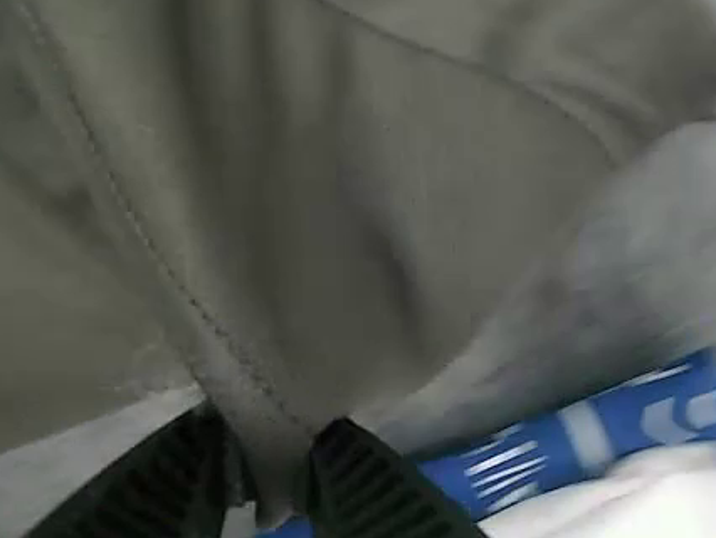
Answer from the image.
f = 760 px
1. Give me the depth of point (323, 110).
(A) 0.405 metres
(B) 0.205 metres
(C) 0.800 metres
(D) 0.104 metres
(B) 0.205 metres
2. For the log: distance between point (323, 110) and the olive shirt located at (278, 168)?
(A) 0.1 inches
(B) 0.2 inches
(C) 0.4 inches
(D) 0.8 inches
(D) 0.8 inches
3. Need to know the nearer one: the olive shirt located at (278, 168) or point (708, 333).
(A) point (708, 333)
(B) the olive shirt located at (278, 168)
(B) the olive shirt located at (278, 168)
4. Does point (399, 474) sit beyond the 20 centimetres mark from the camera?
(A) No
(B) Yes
(A) No
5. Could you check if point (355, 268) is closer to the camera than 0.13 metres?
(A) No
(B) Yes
(A) No
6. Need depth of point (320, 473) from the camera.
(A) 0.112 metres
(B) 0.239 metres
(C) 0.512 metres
(A) 0.112 metres
